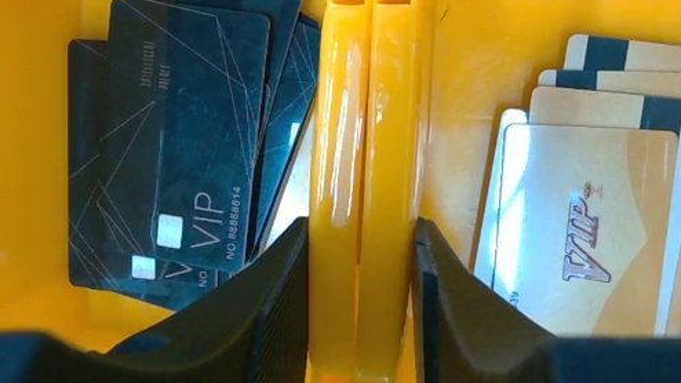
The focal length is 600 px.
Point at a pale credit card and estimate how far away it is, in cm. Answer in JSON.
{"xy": [583, 189], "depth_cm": 19.3}
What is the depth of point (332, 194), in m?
0.124
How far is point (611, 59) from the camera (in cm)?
18.5
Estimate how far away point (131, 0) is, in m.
0.190
